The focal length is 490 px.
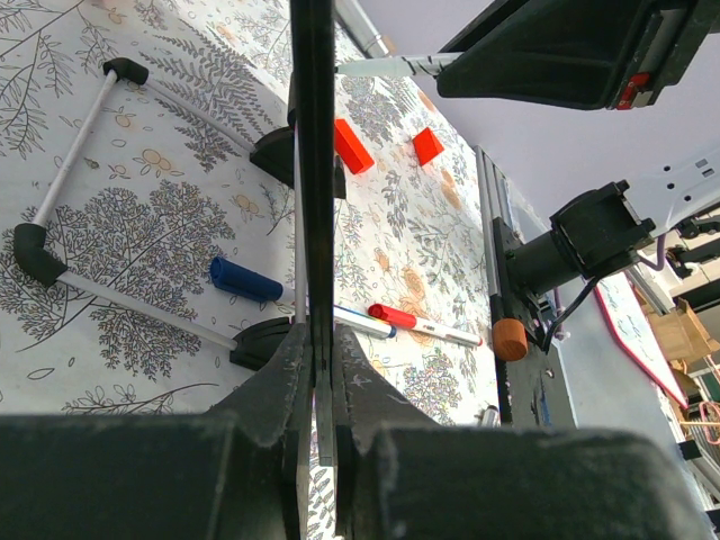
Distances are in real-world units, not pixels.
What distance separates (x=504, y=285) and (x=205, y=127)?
38.0cm

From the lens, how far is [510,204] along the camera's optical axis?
2.603ft

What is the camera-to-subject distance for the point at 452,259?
50.1 centimetres

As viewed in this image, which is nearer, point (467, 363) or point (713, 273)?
point (467, 363)

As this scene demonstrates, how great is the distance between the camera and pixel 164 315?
0.204 meters

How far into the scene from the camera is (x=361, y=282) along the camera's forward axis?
348 mm

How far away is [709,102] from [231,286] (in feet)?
2.702

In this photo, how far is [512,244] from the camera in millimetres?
648

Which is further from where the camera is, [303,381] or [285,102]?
[285,102]

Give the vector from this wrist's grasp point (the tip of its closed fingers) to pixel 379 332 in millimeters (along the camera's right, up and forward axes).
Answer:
(25, -21, 172)

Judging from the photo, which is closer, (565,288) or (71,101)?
(71,101)

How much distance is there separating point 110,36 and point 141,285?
169 millimetres

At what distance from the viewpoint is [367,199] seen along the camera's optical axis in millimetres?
421

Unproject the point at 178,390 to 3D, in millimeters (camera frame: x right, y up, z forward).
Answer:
(-77, -51, 198)

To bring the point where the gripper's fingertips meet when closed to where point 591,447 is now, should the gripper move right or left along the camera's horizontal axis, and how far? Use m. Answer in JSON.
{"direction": "right", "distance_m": 0.028}

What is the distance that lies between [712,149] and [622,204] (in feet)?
0.283

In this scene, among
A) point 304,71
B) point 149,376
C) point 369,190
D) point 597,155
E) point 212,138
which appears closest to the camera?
point 304,71

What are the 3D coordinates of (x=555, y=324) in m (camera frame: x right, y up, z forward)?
(0.200, -0.056, 0.509)

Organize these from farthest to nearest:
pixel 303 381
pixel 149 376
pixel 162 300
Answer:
1. pixel 162 300
2. pixel 149 376
3. pixel 303 381

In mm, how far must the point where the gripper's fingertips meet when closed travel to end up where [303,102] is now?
89

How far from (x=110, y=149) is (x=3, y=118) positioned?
47 millimetres

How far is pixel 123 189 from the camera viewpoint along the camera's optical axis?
0.229m

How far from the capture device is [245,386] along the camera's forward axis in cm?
9.3

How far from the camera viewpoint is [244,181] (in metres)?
0.306

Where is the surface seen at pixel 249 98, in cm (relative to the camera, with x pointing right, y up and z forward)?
(-8.4, 12.9, 36.0)

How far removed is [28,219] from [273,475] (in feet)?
0.622

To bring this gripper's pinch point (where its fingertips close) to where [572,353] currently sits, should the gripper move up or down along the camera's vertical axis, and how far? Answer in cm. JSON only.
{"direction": "down", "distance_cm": 8.7}
